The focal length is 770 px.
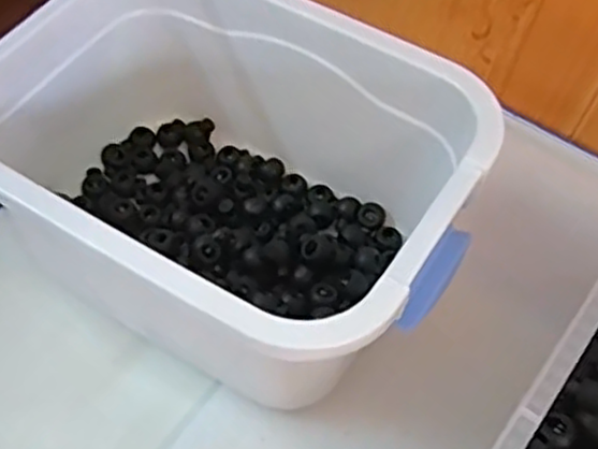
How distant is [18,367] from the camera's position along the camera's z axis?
1.410 ft

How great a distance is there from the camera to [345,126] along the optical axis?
477 mm

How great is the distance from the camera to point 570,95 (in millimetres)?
548

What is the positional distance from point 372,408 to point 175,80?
0.813ft

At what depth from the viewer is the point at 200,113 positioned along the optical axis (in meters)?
0.526

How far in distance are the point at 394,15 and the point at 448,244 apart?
0.263m

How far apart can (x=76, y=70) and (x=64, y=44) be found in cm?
1.9

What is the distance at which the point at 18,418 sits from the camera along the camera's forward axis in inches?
16.25

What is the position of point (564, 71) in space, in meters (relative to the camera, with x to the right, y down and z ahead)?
(0.177, -0.101, 0.538)

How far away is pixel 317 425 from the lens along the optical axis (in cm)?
41.3

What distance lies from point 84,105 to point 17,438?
0.663ft

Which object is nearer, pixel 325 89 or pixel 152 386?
pixel 152 386

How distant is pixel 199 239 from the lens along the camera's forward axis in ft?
1.469

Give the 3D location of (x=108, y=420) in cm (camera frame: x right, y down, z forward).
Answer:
(-10.5, 10.9, 41.5)

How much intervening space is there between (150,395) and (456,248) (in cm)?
18.5

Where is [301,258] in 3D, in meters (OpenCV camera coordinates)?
(0.001, 0.021, 0.453)

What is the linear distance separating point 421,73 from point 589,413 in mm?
193

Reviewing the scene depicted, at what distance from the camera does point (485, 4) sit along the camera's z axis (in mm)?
538

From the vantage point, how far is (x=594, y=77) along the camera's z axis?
1.737ft
